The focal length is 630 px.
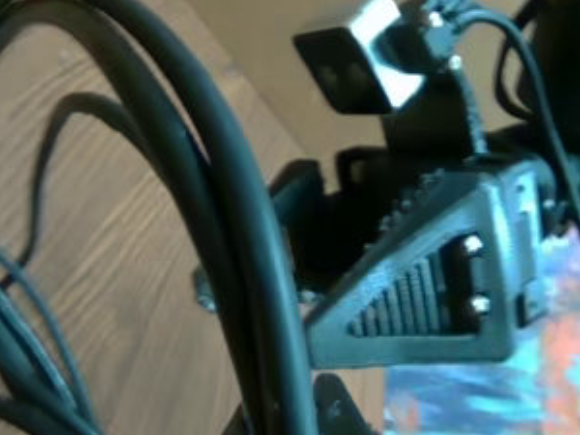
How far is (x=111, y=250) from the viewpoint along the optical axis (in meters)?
0.528

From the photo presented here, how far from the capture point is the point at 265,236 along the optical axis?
0.077 m

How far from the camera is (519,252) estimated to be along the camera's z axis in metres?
0.220

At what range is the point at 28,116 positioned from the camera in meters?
0.520

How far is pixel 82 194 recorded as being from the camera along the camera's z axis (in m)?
0.531

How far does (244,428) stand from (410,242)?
0.134 meters

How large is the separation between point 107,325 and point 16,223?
3.98 inches

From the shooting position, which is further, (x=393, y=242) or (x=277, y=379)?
(x=393, y=242)

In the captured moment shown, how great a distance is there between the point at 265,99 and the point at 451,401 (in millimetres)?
705

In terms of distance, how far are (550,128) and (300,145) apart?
0.755 metres

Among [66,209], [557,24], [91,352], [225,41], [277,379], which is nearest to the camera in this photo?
[277,379]

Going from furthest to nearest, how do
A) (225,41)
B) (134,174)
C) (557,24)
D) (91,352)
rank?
1. (225,41)
2. (134,174)
3. (91,352)
4. (557,24)

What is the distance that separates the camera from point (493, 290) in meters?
0.210

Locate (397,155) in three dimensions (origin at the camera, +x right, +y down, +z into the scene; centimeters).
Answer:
(4.5, -2.6, 26.0)

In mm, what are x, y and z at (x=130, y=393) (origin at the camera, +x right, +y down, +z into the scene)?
(-117, 129, 473)

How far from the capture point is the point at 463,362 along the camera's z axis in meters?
0.213

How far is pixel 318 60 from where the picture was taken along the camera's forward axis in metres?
0.242

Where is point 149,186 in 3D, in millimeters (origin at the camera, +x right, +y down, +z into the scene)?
(-136, -31, 613)

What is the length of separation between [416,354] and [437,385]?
3.607ft

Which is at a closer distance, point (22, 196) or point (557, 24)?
point (557, 24)

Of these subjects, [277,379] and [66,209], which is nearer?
[277,379]

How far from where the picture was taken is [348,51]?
0.741 ft
